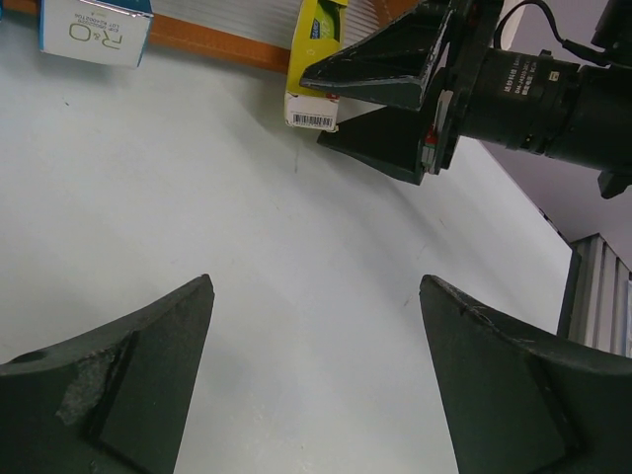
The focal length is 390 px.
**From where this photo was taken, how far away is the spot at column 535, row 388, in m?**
0.071 meters

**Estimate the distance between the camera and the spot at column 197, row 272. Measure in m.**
0.231 meters

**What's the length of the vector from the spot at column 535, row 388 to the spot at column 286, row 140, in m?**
0.271 meters

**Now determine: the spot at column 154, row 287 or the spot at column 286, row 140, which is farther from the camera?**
the spot at column 286, row 140

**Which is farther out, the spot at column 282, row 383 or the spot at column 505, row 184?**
the spot at column 505, row 184

